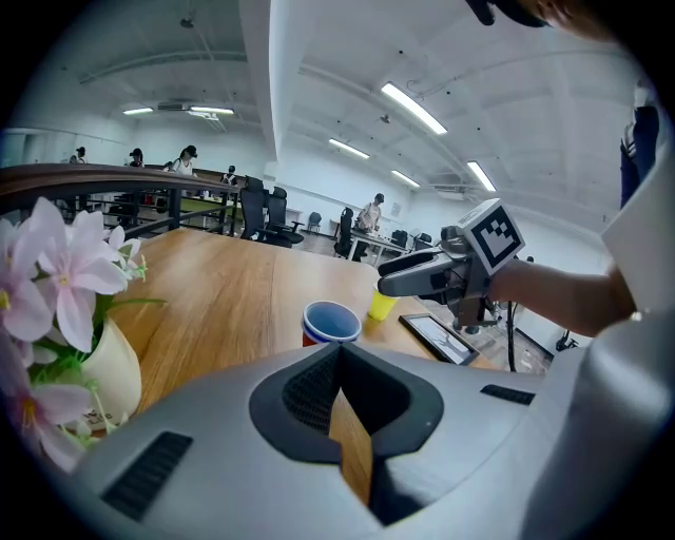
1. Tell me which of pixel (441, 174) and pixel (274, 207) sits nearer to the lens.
Pixel (274, 207)
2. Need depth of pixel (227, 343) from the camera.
7.6 inches
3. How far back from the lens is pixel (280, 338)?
9.5 inches
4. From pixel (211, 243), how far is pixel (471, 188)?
244.5 inches
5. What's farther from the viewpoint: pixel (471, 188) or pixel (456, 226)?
Pixel (471, 188)
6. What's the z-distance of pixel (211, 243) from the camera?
19.6 inches
